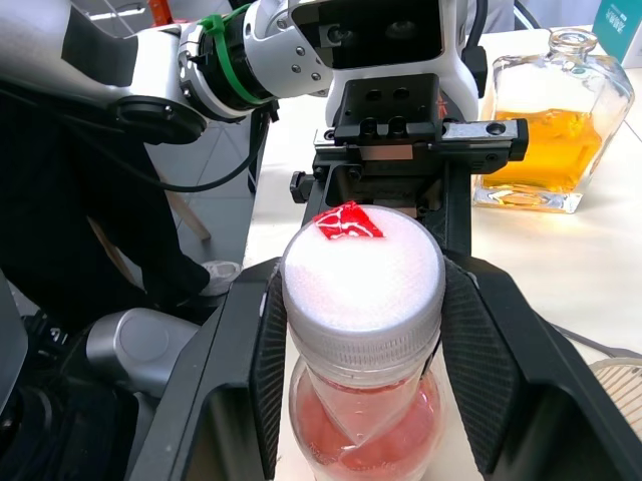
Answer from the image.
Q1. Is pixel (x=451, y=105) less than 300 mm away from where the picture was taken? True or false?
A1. True

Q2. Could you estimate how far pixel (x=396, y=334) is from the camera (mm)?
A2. 76 mm

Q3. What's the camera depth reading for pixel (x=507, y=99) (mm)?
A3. 291 mm

